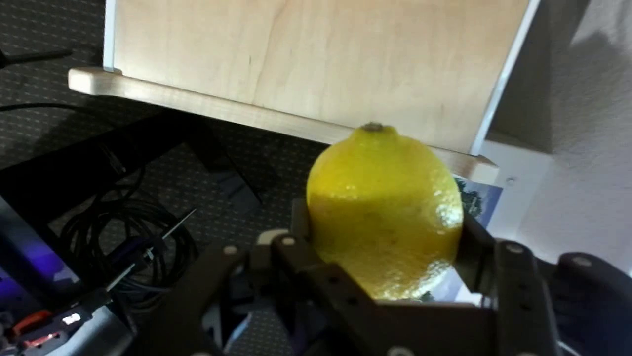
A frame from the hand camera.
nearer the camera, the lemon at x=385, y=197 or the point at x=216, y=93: lemon at x=385, y=197
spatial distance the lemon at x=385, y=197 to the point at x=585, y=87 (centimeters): 36.4
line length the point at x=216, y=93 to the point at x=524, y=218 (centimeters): 38.7
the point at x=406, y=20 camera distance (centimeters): 30.6
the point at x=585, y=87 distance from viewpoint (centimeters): 37.5
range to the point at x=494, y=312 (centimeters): 8.8
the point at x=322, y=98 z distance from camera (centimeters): 32.9
